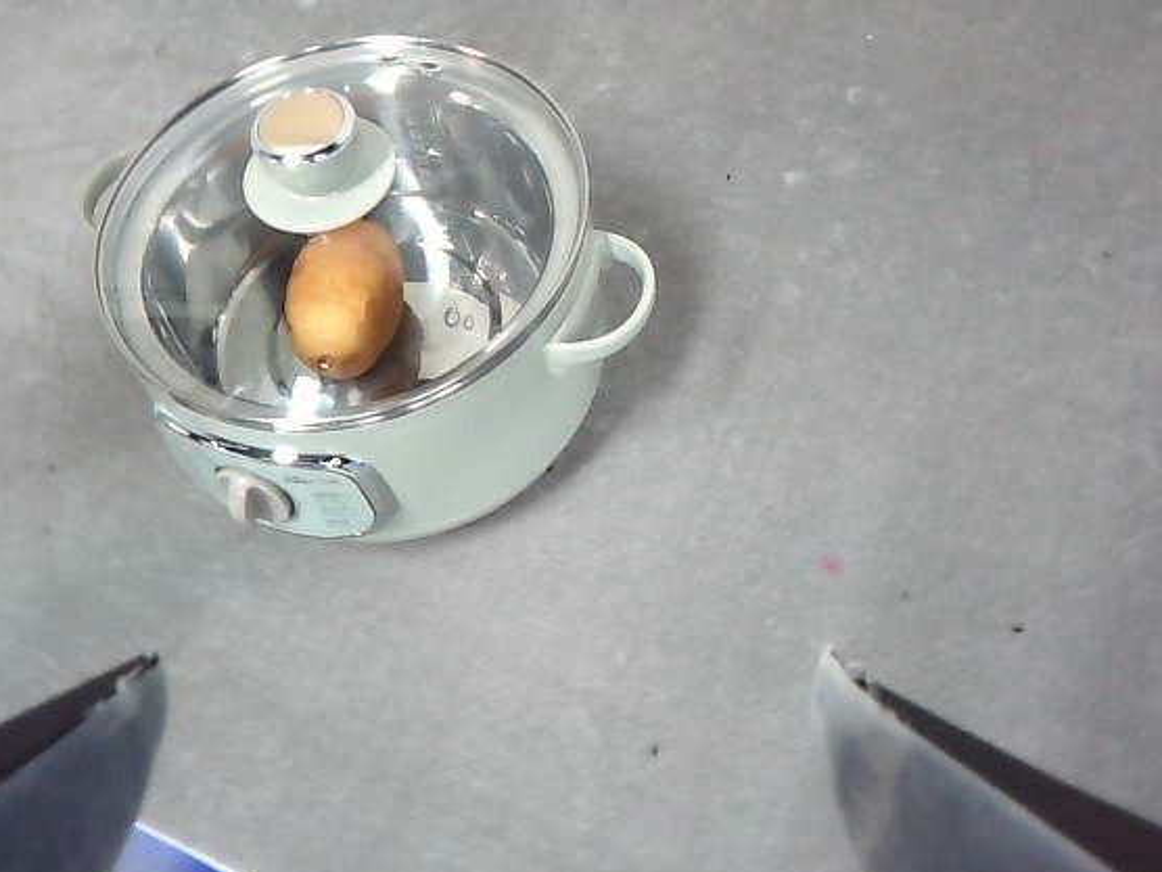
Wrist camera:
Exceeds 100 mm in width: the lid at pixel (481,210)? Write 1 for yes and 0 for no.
1

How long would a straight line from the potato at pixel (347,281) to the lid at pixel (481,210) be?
around 99 mm

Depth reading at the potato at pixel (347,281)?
around 463 mm

